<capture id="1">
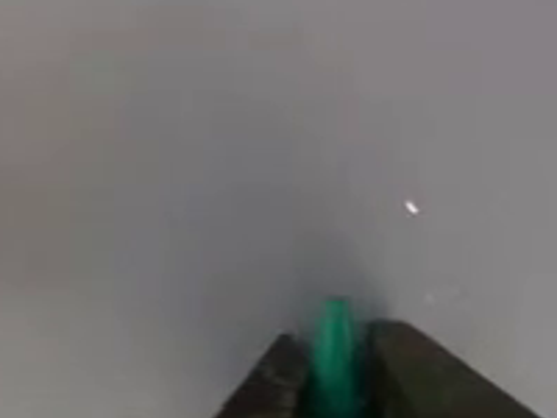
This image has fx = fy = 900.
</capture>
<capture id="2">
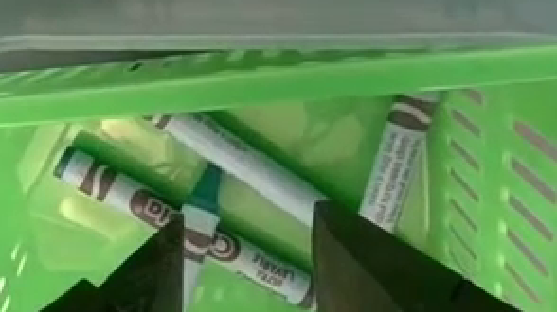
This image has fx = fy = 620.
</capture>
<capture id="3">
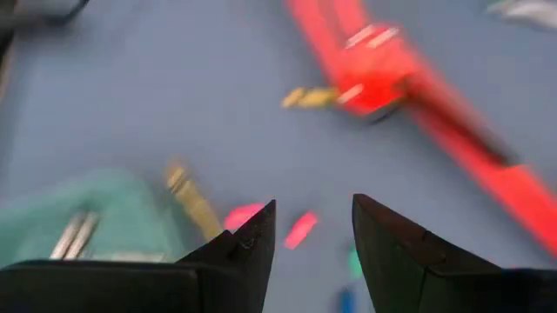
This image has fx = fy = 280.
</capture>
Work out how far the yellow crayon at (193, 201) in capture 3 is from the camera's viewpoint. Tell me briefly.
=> Its depth is about 21.3 centimeters.
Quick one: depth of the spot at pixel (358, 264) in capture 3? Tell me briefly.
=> 20.8 centimeters from the camera.
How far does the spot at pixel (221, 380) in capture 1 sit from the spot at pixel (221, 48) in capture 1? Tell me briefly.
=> I'd say 3.8 centimeters.
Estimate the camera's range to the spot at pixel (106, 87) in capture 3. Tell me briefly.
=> Close to 22.7 centimeters.
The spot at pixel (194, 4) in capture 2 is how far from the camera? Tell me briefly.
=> 12.2 centimeters, roughly.
